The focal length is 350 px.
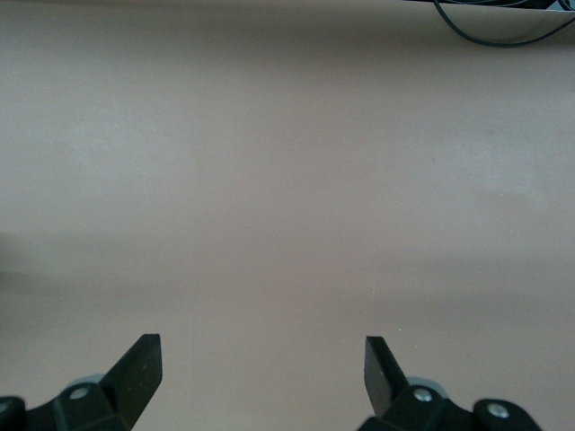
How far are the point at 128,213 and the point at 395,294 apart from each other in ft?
1.506

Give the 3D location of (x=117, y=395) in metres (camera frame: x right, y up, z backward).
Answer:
(-0.057, -0.059, -0.113)

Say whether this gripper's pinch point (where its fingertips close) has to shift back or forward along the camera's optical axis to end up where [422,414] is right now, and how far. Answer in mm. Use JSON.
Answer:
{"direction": "back", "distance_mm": 69}

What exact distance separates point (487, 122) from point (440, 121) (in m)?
0.076

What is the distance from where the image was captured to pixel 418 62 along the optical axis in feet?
1.798

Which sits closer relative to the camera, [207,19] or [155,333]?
[207,19]

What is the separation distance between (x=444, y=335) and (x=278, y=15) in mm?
586

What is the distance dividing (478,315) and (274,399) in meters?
0.371

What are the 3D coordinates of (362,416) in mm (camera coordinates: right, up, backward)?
(124, -341, -590)

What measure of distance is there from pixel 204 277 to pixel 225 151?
8.26 inches

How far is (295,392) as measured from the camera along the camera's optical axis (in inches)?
23.11

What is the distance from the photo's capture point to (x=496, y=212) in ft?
1.853

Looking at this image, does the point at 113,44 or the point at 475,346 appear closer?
the point at 113,44

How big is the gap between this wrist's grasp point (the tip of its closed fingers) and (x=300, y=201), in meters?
0.410

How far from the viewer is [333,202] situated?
56.4cm

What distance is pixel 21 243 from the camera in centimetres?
57.0

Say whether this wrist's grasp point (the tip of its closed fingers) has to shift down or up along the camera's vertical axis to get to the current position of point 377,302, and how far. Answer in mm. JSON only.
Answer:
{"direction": "down", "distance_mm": 82}

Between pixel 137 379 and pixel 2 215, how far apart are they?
0.610 metres

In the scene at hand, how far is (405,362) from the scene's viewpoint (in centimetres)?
58.3

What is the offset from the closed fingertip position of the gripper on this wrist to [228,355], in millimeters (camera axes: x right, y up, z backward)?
(-92, -173, -419)

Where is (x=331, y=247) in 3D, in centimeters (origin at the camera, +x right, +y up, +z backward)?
(6.7, -5.0, -56.9)

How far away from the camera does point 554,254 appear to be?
569mm

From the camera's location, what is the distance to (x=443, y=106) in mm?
553

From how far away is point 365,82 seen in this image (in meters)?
0.551
